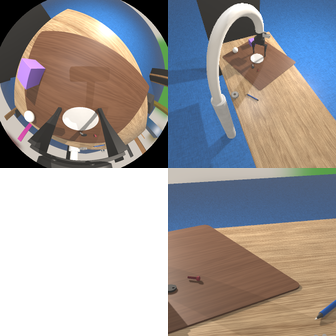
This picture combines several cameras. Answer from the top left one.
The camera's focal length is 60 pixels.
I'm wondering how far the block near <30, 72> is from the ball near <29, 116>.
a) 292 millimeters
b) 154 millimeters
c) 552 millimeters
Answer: b)
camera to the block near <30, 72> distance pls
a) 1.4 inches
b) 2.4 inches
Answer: b)
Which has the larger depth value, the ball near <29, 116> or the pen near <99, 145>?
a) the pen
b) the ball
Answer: a)
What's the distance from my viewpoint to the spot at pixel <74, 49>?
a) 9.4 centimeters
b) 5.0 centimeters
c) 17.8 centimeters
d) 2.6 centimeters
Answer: a)
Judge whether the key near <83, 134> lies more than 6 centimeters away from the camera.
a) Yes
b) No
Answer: a)
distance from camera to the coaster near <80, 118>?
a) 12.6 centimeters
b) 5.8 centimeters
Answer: a)
